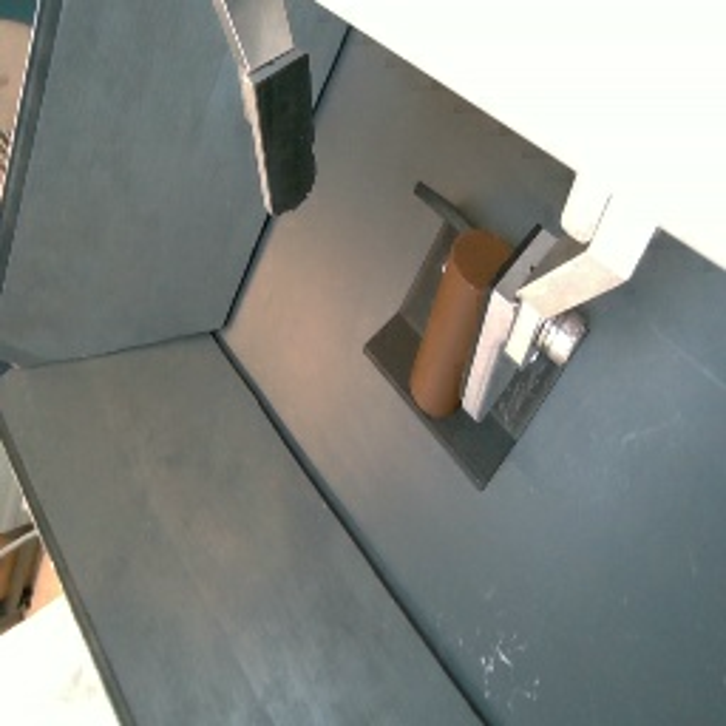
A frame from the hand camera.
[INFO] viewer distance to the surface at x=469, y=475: 31.2 cm
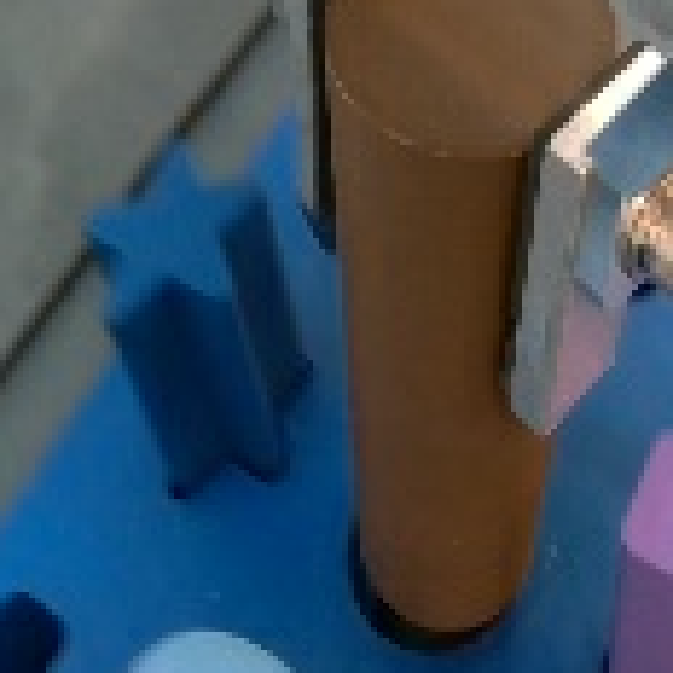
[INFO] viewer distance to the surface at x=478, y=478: 15.2 cm
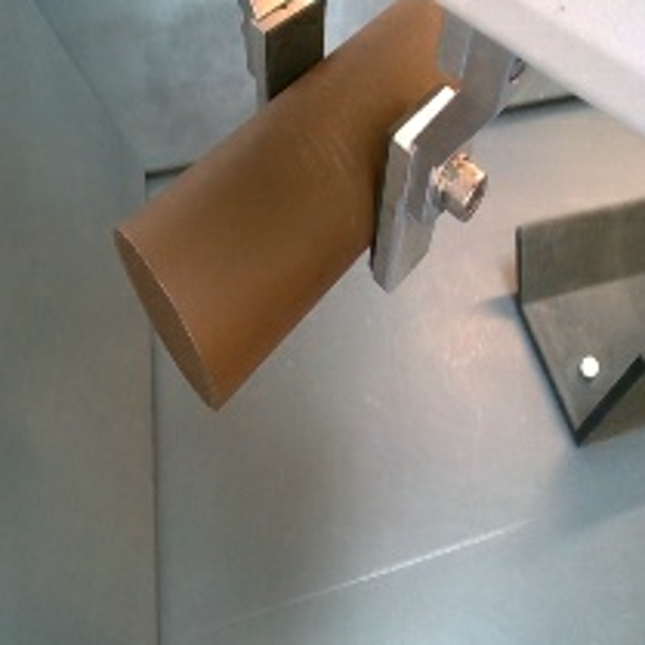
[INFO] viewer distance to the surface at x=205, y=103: 36.9 cm
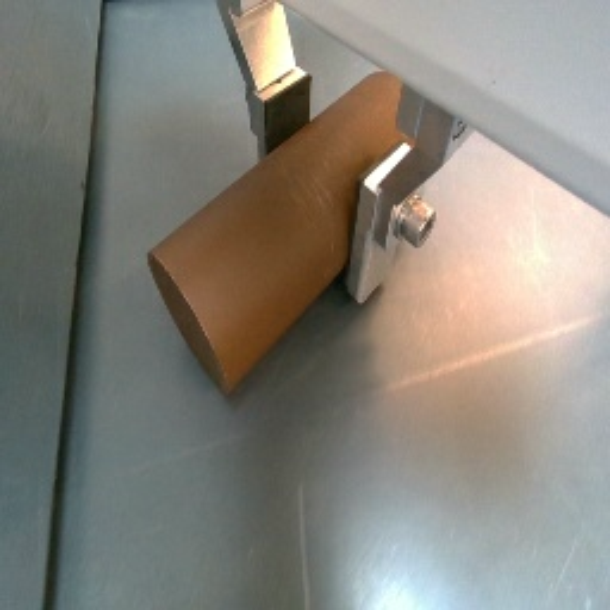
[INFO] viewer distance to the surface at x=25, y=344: 11.6 cm
